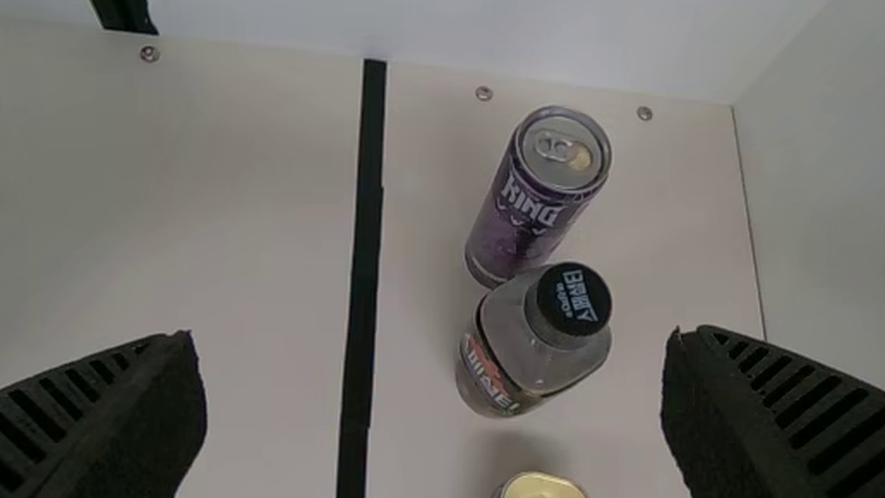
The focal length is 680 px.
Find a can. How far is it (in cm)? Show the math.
Position in the image: (554, 167)
Edge pixels: (494, 179), (574, 219)
Apparent span = sqrt((574 - 494)**2 + (219 - 179)**2) = 89 px
Physical span ~ 5.2 cm
Depth = focal length * physical span / apparent span = 680 * 5.2 / 89 = 39.7 cm
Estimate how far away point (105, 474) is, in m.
0.082
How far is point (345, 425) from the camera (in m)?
0.444
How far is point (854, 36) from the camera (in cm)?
45.5
